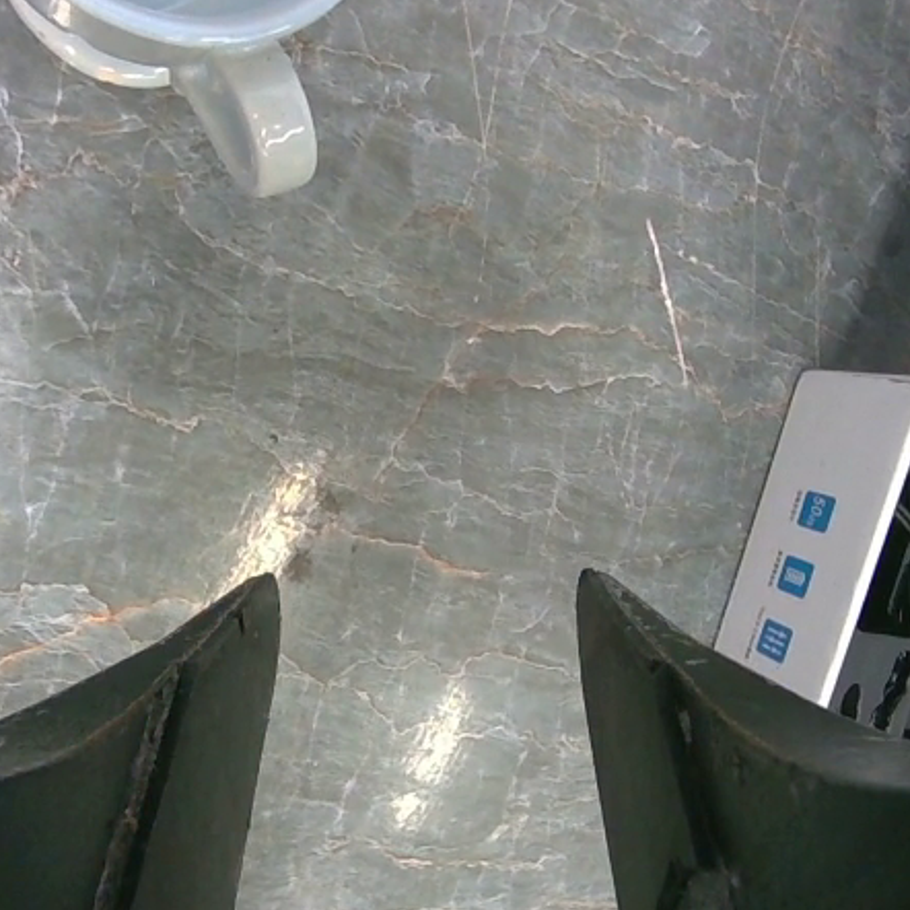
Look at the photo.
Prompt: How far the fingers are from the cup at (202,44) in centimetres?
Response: Measured from the fingertips, the cup at (202,44) is 10.8 centimeters away.

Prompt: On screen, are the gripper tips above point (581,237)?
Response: No.

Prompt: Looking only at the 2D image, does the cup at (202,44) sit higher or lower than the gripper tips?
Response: In the 2D image, the cup at (202,44) appears higher than the gripper tips.

